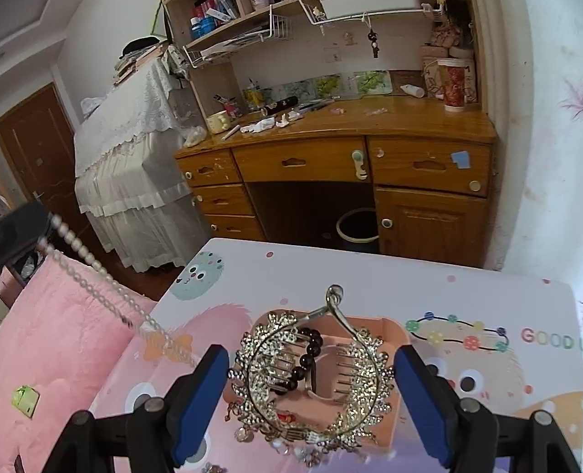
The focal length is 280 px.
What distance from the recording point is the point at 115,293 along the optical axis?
779 millimetres

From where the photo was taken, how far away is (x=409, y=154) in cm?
66.2

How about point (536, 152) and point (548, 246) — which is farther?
point (548, 246)

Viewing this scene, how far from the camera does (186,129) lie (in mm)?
1123

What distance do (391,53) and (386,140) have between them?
583mm

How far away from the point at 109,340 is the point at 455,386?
2.577 ft

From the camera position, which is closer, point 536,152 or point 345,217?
point 536,152

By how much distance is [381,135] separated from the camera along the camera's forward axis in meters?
0.669

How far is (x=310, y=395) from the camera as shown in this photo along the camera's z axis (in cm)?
25.3

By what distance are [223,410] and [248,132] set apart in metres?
0.890

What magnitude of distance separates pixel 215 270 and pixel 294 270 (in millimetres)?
154

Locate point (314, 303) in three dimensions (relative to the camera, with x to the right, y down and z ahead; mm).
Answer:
(31, 90, 365)

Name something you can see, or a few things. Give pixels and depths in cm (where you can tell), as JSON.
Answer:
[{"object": "rhinestone tiara", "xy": [315, 380], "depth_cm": 26.7}, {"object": "pink tray", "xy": [390, 330], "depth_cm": 26.5}, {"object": "cartoon table", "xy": [470, 289], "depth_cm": 30.4}, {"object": "pearl necklace", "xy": [92, 275]}]

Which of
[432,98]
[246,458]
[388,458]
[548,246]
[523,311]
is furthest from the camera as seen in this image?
[432,98]

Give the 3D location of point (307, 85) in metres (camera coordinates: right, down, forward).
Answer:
(0.061, -0.725, 1.192)

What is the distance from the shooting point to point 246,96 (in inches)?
50.66

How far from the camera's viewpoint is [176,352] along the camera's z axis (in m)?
0.363

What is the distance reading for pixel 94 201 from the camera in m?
1.641
